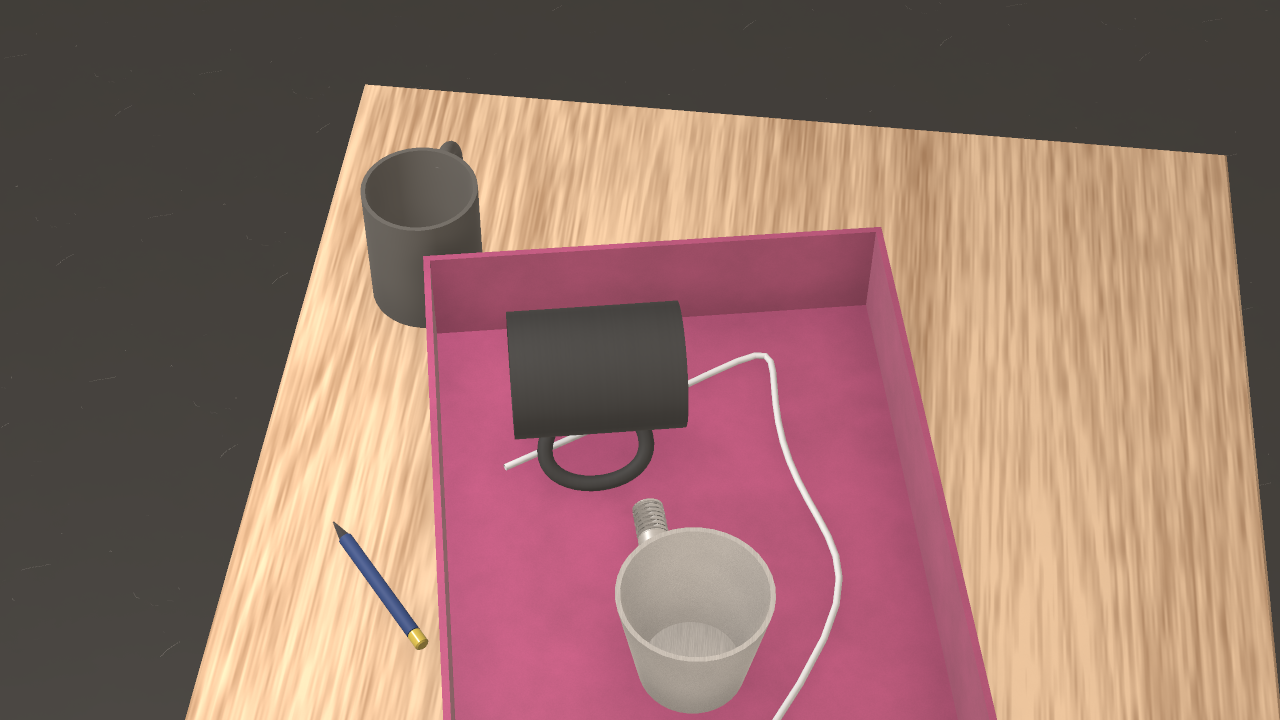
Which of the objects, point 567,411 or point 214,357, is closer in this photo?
point 567,411

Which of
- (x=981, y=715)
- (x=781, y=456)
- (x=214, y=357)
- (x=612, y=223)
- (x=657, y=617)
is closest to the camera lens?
(x=981, y=715)

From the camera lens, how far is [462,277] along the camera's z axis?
139.0cm

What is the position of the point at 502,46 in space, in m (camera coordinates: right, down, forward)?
(-0.162, -0.370, 2.518)

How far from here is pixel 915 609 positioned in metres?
1.291

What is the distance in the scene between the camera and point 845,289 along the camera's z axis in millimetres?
1436

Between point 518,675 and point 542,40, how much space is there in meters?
1.388

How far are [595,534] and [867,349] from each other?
0.236 meters

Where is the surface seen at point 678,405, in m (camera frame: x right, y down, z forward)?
(0.024, 0.028, 1.309)

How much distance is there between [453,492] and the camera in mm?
1345

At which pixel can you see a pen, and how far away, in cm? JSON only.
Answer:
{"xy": [381, 588], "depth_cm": 129.0}

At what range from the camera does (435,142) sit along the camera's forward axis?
61.13 inches

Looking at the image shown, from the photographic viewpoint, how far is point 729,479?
1.353 m

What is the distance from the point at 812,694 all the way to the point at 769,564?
0.095 meters

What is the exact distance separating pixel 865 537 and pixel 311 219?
45.47 inches

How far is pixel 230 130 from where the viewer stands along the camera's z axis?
242.2 cm

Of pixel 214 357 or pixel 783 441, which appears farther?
pixel 214 357

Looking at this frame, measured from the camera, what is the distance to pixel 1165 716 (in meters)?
1.248
